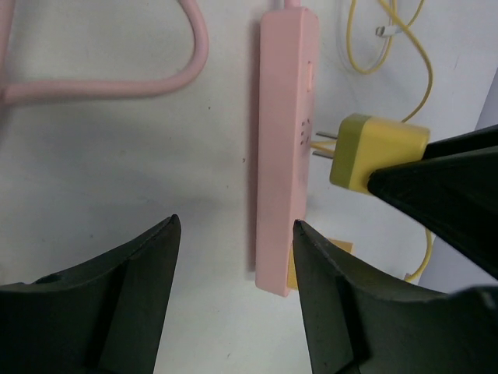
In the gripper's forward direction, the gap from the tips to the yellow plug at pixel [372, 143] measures 0.042 m.
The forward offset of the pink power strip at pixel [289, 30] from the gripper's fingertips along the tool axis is 0.099 m.
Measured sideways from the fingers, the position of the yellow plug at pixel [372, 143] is 0.072 m to the right.
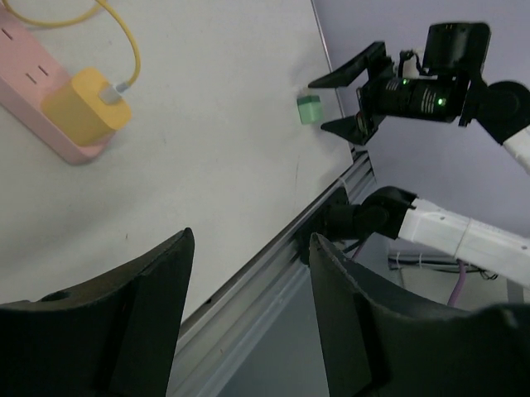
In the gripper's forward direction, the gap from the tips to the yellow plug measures 0.104 m.
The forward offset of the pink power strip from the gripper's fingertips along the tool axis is 0.128 m.
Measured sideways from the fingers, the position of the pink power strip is 0.159 m to the left.
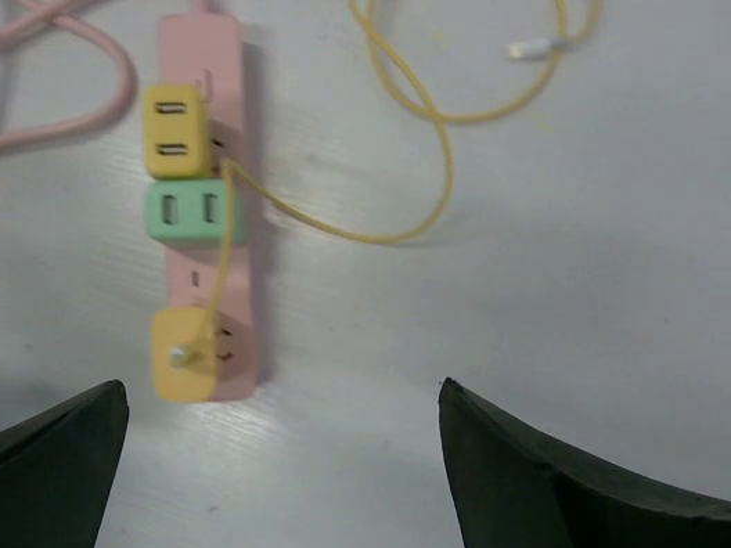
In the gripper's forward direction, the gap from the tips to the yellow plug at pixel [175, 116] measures 0.137 m.
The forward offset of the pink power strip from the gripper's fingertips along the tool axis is 0.207 m.
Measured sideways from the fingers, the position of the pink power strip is 0.047 m to the left.
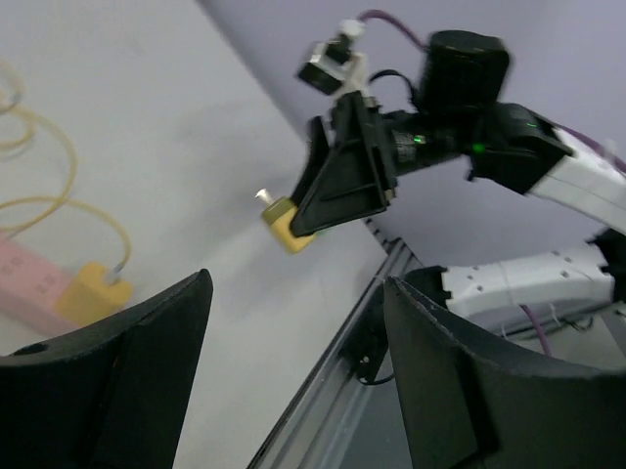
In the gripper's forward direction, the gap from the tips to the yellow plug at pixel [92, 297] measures 0.070 m.
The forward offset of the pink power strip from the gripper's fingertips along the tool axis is 0.084 m.
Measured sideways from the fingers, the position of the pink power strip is 0.223 m to the left.
